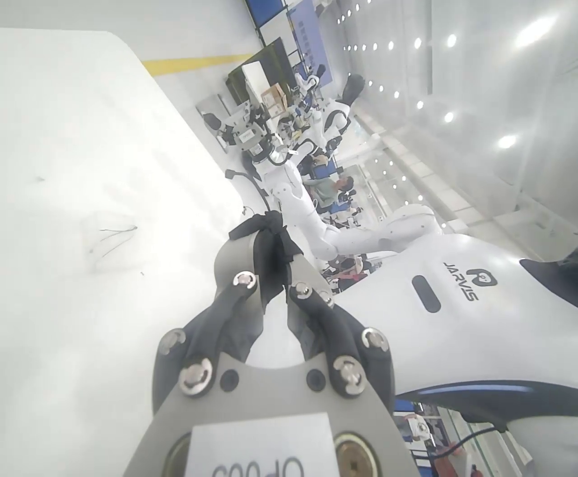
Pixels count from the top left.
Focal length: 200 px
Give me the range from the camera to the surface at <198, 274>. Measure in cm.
Roughly 53.0 cm.
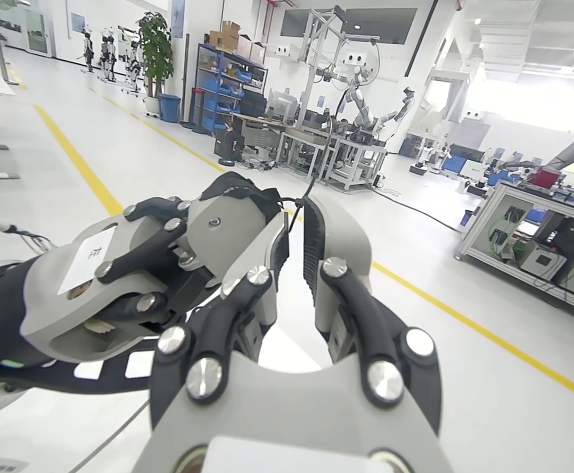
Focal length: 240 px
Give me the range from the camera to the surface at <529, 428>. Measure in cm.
Roughly 124.6 cm.
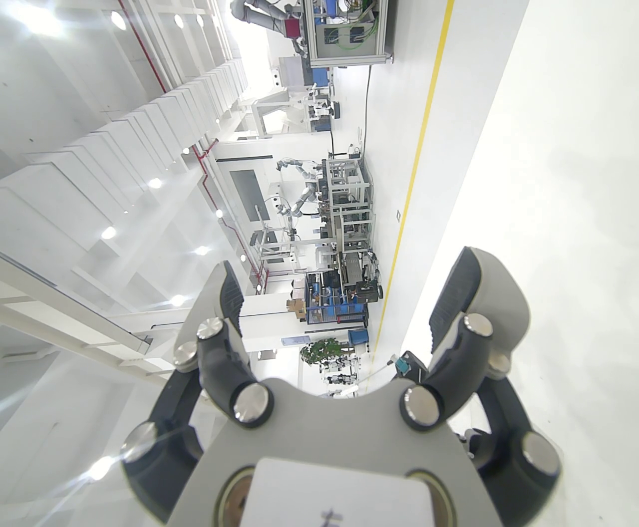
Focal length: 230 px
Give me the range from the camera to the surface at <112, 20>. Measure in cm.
Roughly 398.2 cm.
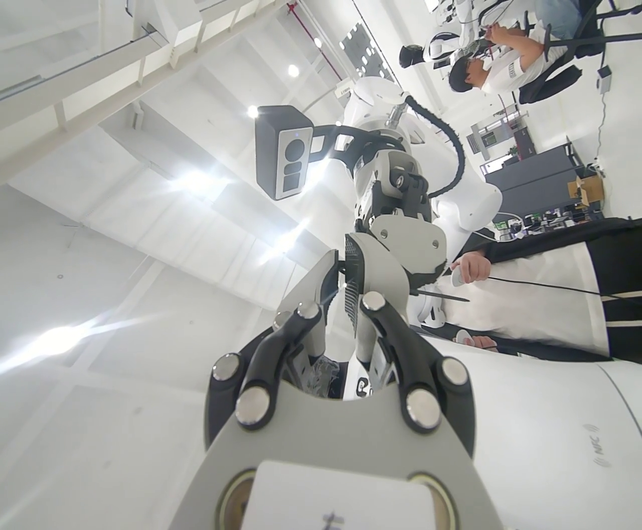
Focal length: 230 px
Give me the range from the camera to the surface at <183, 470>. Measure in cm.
Roughly 364.4 cm.
